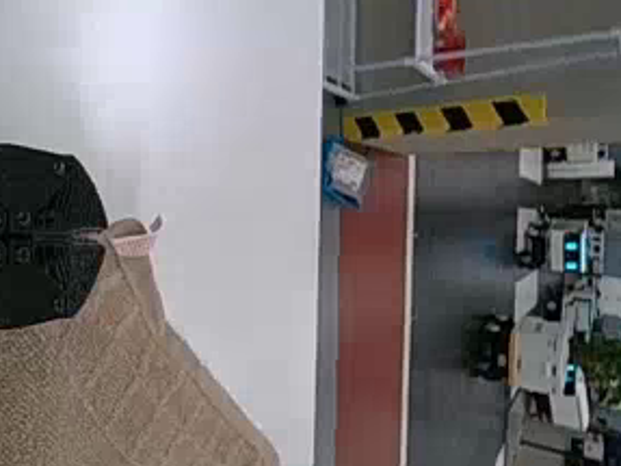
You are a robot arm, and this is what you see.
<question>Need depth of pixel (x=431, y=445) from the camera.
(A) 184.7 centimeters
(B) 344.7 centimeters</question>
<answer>B</answer>
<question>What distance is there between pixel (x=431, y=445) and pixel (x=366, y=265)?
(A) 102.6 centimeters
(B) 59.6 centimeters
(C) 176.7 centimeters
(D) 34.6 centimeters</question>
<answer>C</answer>
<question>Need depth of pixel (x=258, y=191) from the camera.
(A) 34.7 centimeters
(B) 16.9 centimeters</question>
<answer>A</answer>
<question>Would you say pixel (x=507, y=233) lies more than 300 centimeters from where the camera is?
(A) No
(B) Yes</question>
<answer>B</answer>
